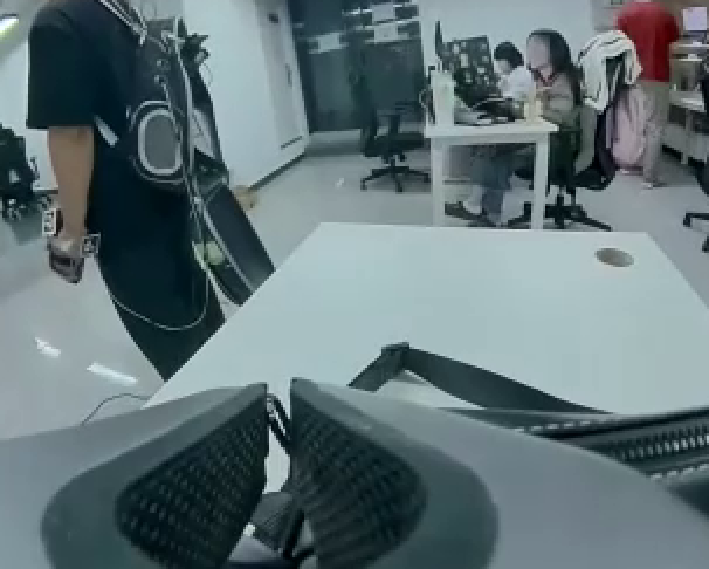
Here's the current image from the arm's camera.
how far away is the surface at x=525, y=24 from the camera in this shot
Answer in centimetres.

I'd estimate 330.5 centimetres.

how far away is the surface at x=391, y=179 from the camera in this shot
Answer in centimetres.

Estimated at 338.6 centimetres.

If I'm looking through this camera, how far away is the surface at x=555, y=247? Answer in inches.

About 21.4 inches from the camera.

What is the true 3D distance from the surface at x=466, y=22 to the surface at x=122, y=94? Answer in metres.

Approximately 4.359 metres.

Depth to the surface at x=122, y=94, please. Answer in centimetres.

Roughly 51.7 centimetres from the viewpoint.

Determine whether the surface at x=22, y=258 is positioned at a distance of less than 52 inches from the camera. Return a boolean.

false

